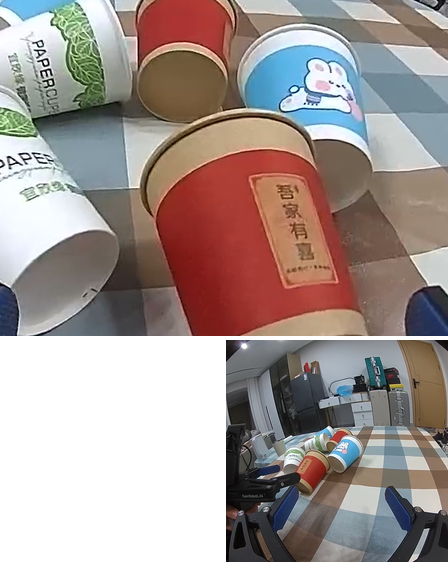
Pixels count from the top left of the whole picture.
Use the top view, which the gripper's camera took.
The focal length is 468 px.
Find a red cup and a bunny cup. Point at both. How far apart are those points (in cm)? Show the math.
Red cup: at (258, 250), depth: about 14.9 cm
Bunny cup: at (314, 98), depth: about 23.3 cm
Offset in the image plane: about 7.1 cm
Depth offset = 23.3 - 14.9 = 8.4 cm
Total distance = sqrt(offset in the image plane^2 + depth offset^2) = sqrt(7.1^2 + 8.4^2) = 11.0 cm
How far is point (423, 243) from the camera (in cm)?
24.9
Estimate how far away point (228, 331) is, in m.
0.14
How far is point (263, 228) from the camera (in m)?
0.15
